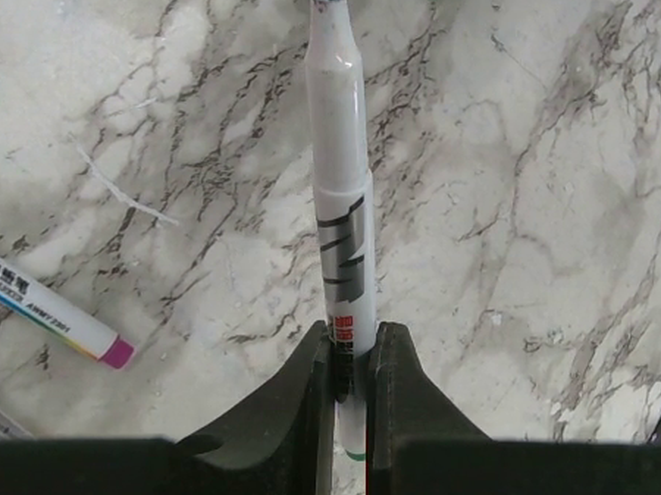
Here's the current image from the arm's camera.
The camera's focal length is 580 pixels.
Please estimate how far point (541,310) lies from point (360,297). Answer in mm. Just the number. 209
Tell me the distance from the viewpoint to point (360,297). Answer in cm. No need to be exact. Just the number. 11
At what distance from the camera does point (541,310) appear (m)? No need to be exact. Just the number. 0.29
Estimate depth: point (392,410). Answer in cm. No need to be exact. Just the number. 9
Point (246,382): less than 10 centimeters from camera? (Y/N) N
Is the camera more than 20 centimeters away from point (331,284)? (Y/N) N
